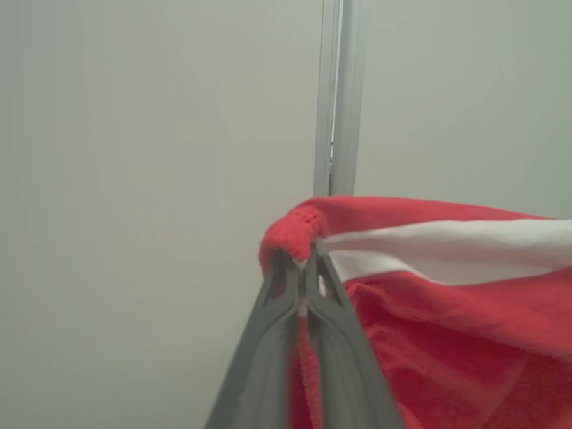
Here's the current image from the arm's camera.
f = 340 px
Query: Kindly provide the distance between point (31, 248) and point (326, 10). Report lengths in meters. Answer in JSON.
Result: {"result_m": 0.484}
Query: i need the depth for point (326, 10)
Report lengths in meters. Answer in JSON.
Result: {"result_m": 0.484}
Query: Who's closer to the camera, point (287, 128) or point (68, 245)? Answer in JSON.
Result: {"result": "point (68, 245)"}
